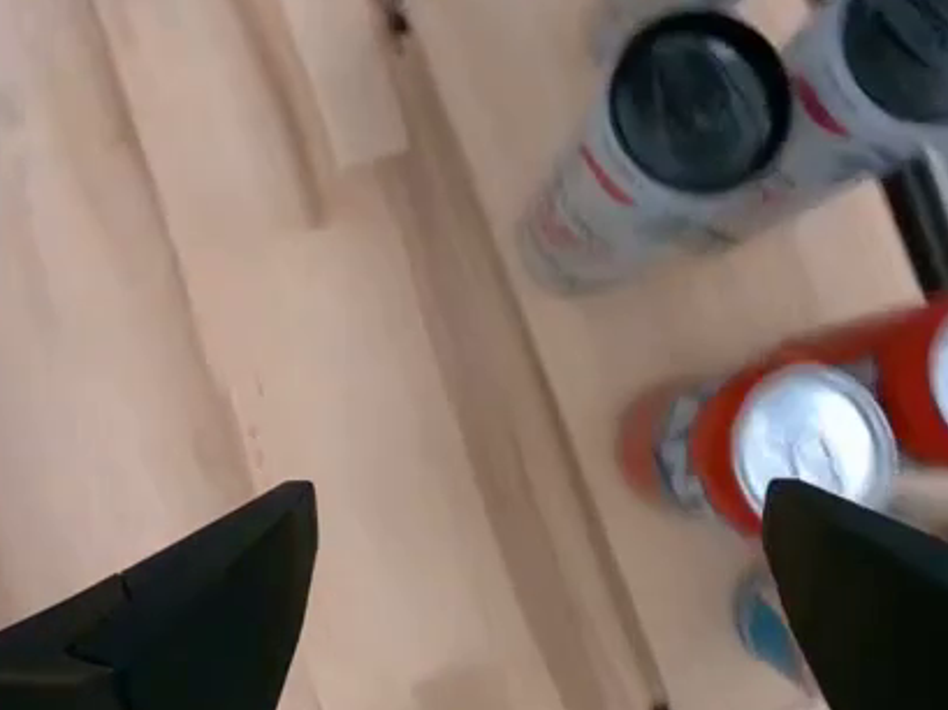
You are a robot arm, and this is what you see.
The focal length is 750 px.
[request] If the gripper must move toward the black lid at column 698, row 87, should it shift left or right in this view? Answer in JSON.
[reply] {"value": "right"}
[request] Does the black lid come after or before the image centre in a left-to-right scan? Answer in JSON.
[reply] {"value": "after"}
